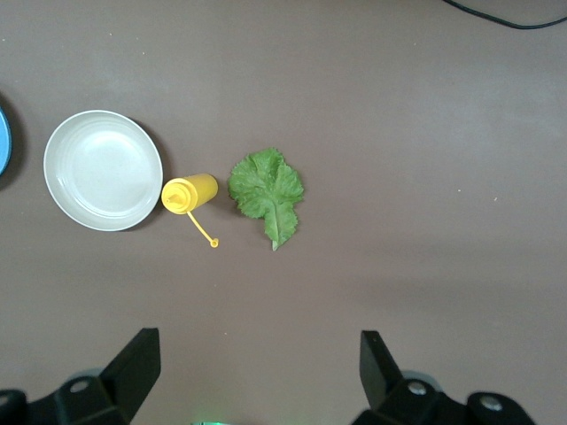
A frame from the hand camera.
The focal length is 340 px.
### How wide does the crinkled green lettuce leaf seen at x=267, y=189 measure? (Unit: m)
0.142 m

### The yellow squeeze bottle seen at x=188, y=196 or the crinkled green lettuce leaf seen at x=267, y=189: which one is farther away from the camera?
The crinkled green lettuce leaf

